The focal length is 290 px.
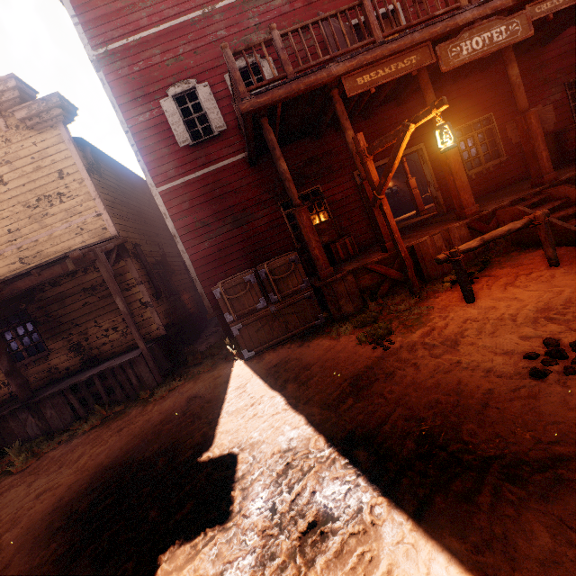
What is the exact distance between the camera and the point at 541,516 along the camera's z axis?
5.39 ft

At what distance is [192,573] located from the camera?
7.11 ft

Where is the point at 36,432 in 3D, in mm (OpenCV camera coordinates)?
(-6124, 3517, 7012)

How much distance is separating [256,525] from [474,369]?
2581 millimetres

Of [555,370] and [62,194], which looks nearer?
[555,370]

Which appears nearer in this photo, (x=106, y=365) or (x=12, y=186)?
(x=106, y=365)

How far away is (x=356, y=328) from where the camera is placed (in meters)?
5.52

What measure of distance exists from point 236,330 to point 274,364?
4.30 ft

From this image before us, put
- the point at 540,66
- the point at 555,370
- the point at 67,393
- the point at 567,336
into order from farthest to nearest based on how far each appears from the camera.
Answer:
1. the point at 540,66
2. the point at 67,393
3. the point at 567,336
4. the point at 555,370

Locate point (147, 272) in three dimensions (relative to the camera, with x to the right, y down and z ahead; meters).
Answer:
(-4.47, -0.50, 9.15)

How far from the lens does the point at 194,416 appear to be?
4.82 metres

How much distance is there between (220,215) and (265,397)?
20.0ft

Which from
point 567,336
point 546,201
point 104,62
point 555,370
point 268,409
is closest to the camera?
point 555,370

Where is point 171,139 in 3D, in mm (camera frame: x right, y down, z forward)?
(-3424, -4349, 8461)

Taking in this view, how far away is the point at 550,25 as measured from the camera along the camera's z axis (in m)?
7.84

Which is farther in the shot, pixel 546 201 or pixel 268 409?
pixel 546 201

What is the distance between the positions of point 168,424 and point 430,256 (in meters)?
6.24

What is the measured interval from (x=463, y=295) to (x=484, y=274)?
1420mm

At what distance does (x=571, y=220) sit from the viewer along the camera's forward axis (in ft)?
18.1

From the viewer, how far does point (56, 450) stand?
5.94 meters

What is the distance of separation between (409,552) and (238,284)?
5.33 meters

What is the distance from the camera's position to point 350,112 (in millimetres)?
8320

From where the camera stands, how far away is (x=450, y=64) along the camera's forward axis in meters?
5.73
